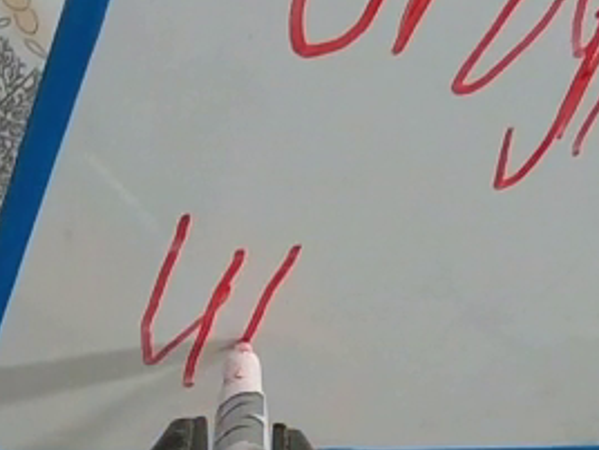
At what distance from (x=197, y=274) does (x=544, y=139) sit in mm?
87

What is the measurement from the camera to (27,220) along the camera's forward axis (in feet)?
0.501

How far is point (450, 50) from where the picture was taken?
0.179 metres

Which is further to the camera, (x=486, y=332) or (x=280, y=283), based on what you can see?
(x=486, y=332)

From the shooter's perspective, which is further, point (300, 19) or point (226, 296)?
point (226, 296)

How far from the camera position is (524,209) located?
0.721ft

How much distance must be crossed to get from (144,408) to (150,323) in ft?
0.083

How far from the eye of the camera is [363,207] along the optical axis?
192mm

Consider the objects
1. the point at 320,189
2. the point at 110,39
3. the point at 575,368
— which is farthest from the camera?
the point at 575,368

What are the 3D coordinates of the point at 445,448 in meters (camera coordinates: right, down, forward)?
(0.046, 0.070, 0.270)

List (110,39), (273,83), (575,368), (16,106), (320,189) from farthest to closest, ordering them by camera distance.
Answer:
(575,368), (16,106), (320,189), (273,83), (110,39)

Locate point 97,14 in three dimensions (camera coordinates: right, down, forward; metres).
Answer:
(-0.031, -0.032, 0.138)

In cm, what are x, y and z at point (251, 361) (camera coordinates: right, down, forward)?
(-1.0, 2.9, 18.4)

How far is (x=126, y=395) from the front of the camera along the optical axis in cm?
18.9

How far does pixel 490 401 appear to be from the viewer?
26.7 centimetres

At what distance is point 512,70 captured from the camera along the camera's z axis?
19.0 centimetres

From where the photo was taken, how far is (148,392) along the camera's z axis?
0.192m

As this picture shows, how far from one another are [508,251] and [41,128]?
12.8cm

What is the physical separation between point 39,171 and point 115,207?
0.016 m

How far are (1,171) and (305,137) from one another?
0.291 ft

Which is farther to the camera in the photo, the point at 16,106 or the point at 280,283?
the point at 16,106

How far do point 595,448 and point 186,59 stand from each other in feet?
0.798

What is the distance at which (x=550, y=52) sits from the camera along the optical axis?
193 millimetres
